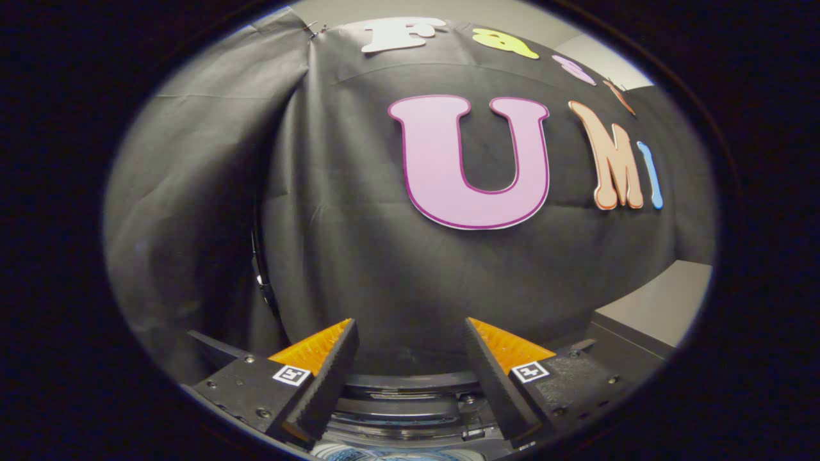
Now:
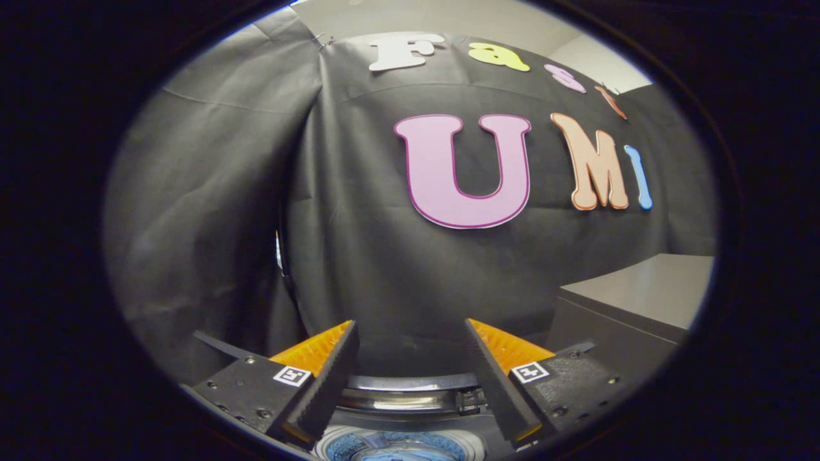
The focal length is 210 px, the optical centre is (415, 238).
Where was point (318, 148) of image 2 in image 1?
[301, 136]
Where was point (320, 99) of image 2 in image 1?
[305, 84]
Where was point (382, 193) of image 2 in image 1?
[373, 186]
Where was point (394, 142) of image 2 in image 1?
[388, 127]
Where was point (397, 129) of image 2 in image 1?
[392, 111]
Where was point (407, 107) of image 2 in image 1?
[405, 88]
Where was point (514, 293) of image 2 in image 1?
[525, 303]
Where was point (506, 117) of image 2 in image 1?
[521, 101]
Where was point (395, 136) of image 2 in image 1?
[390, 119]
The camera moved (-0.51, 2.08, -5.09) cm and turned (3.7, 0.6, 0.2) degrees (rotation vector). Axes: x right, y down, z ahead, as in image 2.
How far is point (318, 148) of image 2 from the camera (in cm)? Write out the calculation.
Match in image 1: (301, 136)
Lens distortion: too large to triangulate
Depth ≈ 30.6 cm
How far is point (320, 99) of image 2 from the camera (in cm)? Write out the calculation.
Match in image 1: (305, 84)
Lens distortion: too large to triangulate
Depth ≈ 30.6 cm
